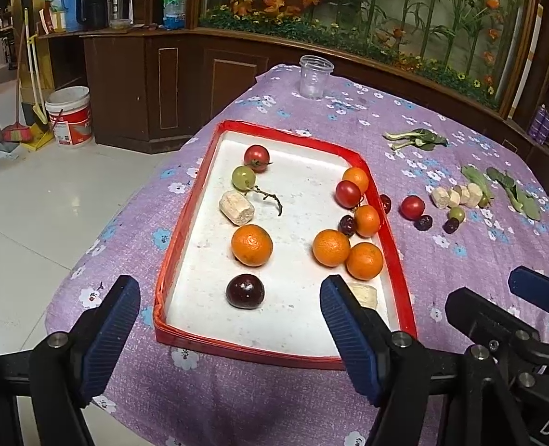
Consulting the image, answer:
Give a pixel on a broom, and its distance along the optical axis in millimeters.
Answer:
(15, 132), 1424 millimeters

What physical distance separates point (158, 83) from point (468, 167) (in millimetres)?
1470

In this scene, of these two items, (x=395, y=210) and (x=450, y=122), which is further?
(x=450, y=122)

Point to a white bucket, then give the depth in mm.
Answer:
[70, 116], 1405 mm

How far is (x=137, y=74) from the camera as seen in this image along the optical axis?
1280 mm

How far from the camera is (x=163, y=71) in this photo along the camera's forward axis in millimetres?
1334

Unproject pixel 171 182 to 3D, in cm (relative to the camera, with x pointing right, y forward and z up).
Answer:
(-11.7, 32.1, 4.6)

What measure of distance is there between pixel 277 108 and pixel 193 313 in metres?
0.438

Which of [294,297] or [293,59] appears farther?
[293,59]

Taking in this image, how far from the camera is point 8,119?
1.630 m

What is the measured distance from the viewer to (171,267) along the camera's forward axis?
0.216 metres

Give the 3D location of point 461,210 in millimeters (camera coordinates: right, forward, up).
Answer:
(277, 375, 13)

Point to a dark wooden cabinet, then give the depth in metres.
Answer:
(148, 88), 1.350 metres

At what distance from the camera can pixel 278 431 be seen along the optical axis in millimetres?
167

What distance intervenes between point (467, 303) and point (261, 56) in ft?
4.852

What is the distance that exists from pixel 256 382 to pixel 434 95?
1590 mm

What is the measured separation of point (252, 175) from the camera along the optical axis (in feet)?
1.043

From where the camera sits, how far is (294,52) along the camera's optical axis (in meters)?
1.274

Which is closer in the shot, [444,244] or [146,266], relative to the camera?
[146,266]

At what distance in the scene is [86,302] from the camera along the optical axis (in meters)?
0.194
